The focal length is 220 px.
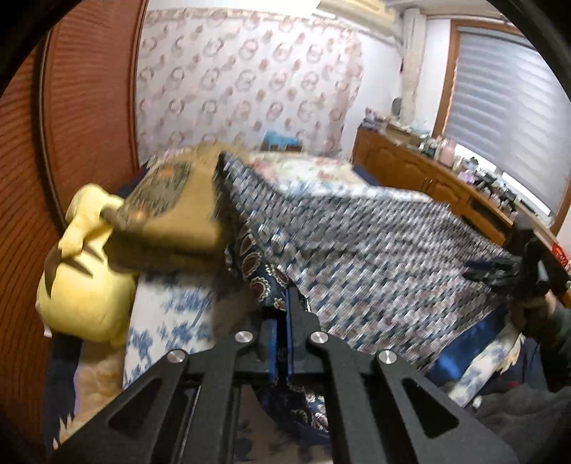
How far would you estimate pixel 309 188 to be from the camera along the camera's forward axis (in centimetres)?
43.8

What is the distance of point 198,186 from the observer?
0.900 ft

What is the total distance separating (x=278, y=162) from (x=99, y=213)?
3.825 feet

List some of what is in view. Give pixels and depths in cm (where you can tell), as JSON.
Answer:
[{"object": "floral sheet", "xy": [171, 313], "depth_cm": 18.4}, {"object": "yellow plush toy", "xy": [82, 279]}]

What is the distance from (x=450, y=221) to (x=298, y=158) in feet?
4.03

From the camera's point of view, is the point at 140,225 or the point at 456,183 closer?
the point at 140,225

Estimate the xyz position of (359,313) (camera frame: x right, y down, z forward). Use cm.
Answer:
(8.0, 8.0, 21.2)

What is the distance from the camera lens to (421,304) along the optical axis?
227 mm

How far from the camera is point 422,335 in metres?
0.19

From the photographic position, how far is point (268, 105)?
1.82 metres

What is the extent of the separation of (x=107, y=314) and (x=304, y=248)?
38.1cm

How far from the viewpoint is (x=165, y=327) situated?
17.0cm

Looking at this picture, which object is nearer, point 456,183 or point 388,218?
point 388,218

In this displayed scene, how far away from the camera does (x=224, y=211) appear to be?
240mm

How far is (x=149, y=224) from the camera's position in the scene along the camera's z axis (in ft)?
0.65

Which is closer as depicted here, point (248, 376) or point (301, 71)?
point (248, 376)

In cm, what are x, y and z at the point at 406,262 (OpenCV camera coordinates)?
(18.5, 3.8, 29.0)

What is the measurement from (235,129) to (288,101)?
23.24 inches
